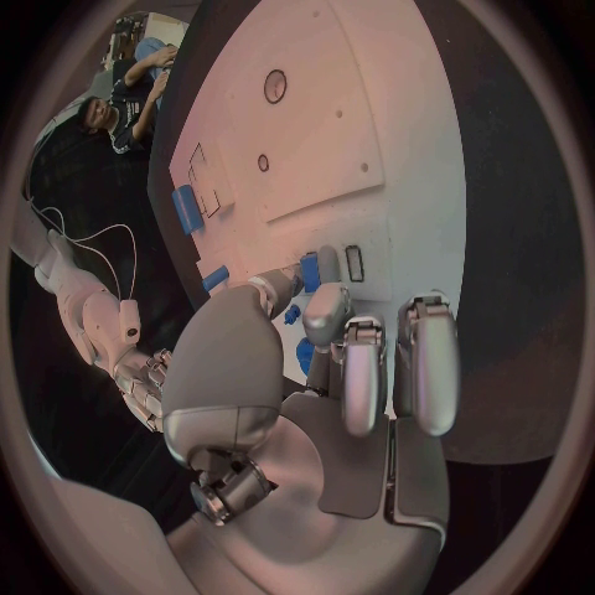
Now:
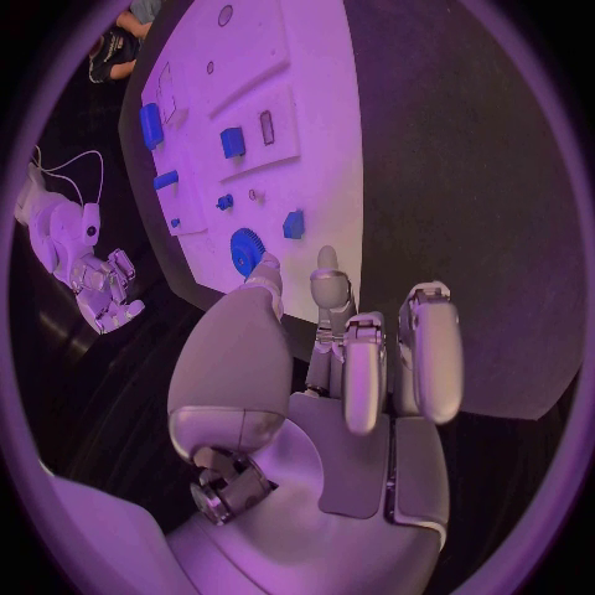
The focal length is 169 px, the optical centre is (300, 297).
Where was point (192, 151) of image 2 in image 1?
[245, 252]
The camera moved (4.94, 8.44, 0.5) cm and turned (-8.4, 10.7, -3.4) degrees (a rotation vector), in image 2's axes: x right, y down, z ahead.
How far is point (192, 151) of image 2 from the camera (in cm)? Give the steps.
Same point in image 1: (245, 252)
Lens distortion: too large to triangulate
Estimated depth ≈ 17.4 cm
